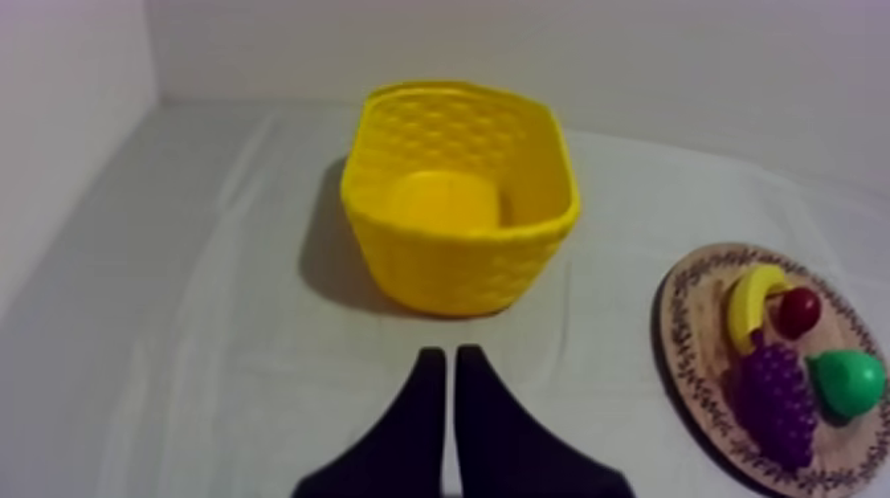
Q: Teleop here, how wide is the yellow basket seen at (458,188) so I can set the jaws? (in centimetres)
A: Probably around 19 centimetres.
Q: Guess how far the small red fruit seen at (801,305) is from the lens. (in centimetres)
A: 45 centimetres.
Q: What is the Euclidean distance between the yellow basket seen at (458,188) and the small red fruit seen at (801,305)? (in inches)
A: Around 16 inches.
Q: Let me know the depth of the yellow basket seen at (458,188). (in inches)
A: About 23 inches.
